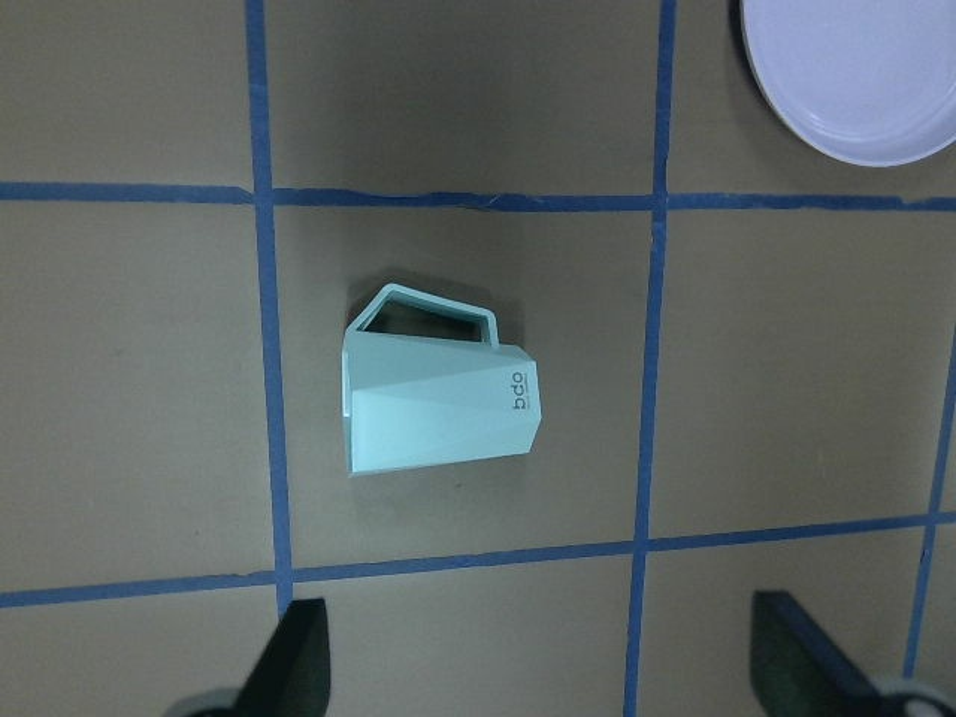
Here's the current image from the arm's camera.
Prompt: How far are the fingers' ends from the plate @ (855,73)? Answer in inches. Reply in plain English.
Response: Straight-line range from the fingertips to the plate @ (855,73): 17.1 inches.

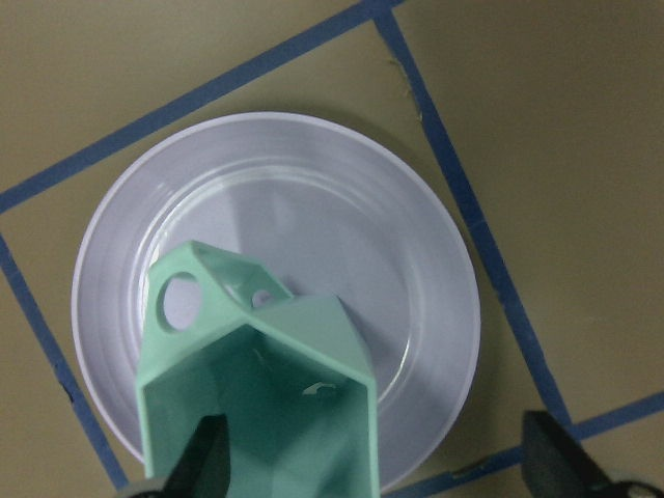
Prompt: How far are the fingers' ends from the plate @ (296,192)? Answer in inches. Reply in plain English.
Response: Straight-line range from the fingertips to the plate @ (296,192): 4.9 inches.

